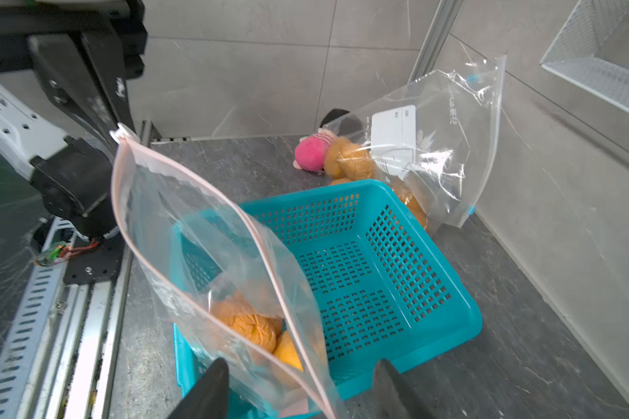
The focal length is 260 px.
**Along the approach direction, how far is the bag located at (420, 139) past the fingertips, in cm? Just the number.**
38.1

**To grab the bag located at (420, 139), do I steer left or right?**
right

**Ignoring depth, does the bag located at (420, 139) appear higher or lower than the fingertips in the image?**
higher

